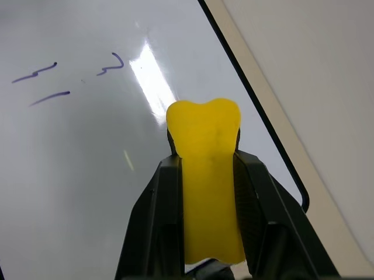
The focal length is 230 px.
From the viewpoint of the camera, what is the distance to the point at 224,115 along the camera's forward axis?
99mm

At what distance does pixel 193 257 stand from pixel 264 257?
0.025m

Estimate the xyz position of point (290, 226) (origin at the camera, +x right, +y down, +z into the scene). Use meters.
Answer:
(0.028, 0.023, 0.061)

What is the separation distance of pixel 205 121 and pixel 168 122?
16 millimetres

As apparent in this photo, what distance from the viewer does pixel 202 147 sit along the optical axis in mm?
94

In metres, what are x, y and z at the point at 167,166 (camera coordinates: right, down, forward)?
(-0.006, 0.009, 0.078)

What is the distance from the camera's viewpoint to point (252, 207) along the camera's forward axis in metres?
0.068

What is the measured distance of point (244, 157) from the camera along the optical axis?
8.6cm

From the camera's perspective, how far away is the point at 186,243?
8.1cm

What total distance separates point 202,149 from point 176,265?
0.144 feet

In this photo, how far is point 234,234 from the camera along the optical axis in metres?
0.082

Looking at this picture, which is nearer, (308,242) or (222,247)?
(308,242)

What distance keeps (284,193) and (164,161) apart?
4.1cm

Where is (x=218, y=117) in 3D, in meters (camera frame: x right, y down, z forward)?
(0.015, -0.010, 0.099)

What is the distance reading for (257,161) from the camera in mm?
82

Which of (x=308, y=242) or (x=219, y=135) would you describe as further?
(x=219, y=135)

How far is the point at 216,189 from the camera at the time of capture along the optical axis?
88 mm

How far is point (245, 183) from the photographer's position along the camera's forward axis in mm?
76

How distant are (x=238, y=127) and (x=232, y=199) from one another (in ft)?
0.100
